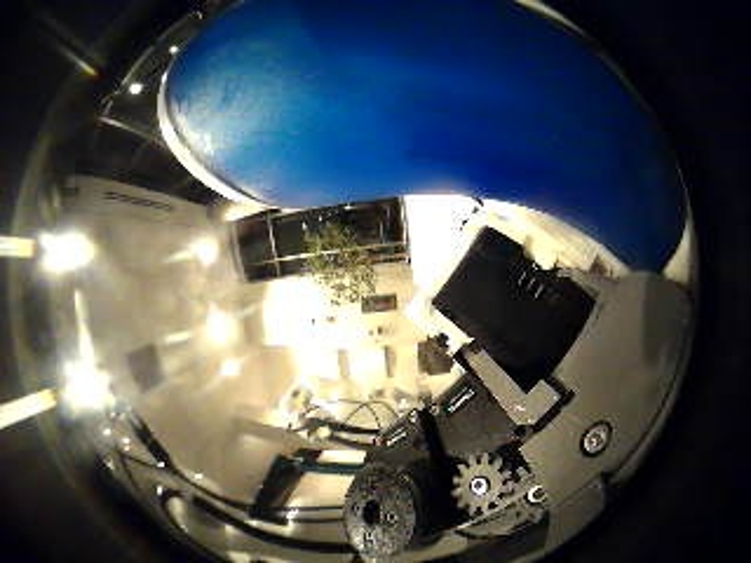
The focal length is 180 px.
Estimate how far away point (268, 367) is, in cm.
320.1
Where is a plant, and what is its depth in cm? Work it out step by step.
Pixel: (341, 263)
Edges: (321, 228), (358, 301)
Size in pixels = √((358 − 321)² + (301 − 228)²) = 82 px
Physical size ≈ 116.3 cm
Depth = focal length × physical size / size in pixels = 180 × 116.3 / 82 = 255.3 cm
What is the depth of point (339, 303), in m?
2.435
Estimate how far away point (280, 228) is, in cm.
329.1
